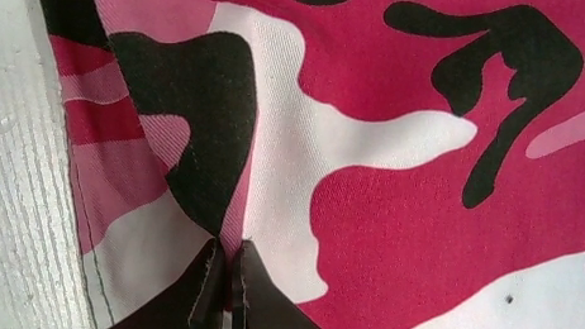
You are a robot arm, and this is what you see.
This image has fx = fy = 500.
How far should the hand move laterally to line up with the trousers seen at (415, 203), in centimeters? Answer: right: 6.5 centimeters
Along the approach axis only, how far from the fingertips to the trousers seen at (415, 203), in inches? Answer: 1.2 inches
